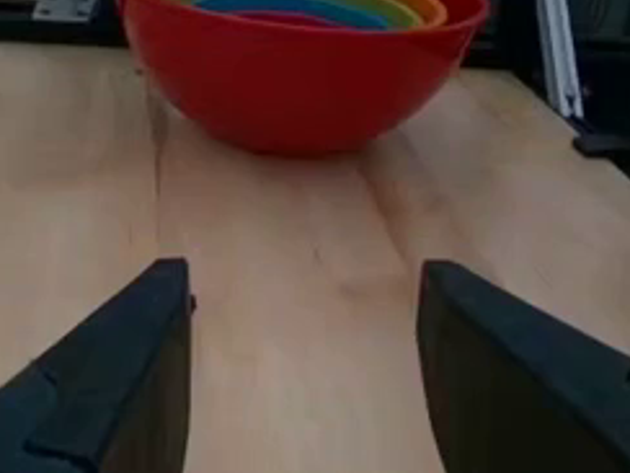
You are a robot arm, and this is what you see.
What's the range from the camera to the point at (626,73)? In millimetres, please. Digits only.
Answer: 816
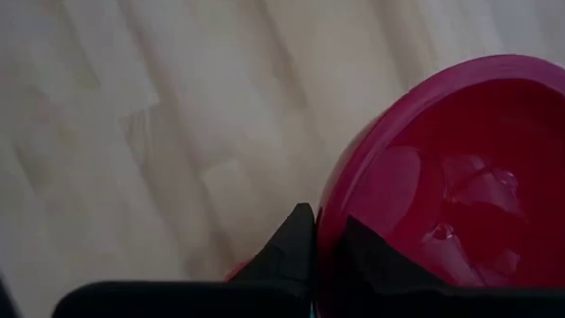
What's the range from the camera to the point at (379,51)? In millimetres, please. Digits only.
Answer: 345
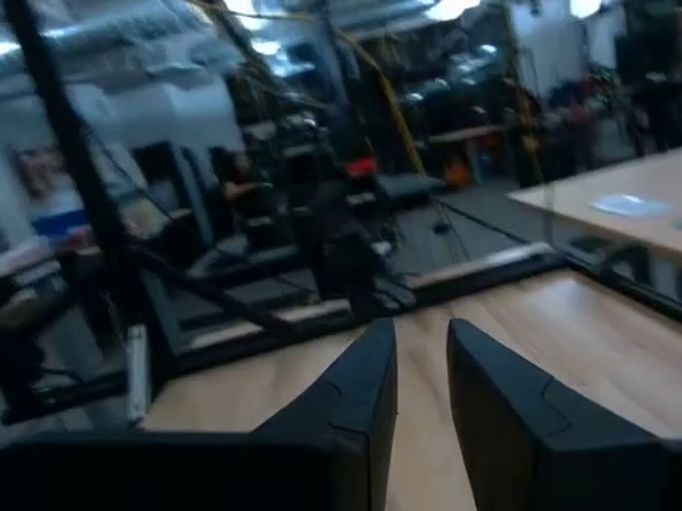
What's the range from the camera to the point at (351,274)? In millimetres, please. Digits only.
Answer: 772
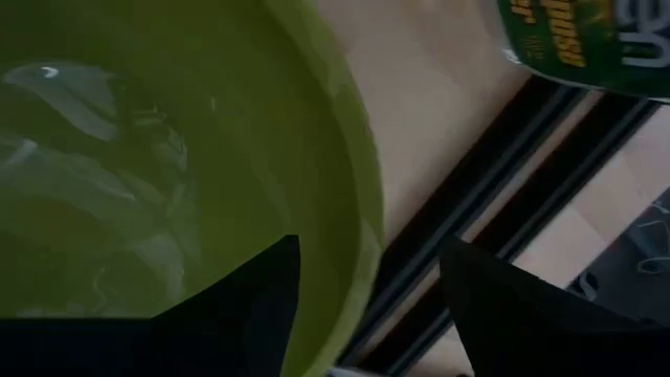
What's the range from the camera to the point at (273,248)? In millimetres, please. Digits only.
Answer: 94
